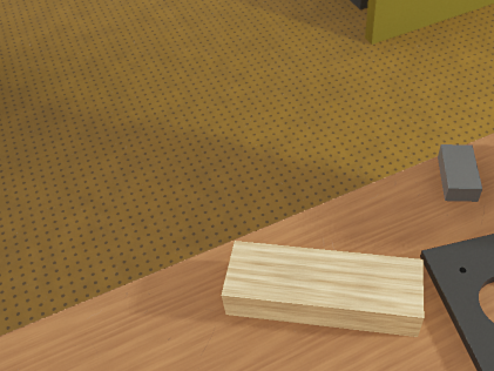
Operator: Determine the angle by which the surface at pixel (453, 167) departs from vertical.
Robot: About 90°
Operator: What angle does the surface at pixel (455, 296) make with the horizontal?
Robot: About 0°
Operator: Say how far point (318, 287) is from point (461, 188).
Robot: About 18 cm
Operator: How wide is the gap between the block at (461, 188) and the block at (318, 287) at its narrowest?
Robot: About 10 cm
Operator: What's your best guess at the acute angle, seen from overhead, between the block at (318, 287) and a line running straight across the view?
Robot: About 11°
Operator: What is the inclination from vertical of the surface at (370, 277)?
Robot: About 90°
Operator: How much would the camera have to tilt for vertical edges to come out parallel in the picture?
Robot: About 48°
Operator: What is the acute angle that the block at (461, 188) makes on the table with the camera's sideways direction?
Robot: About 84°
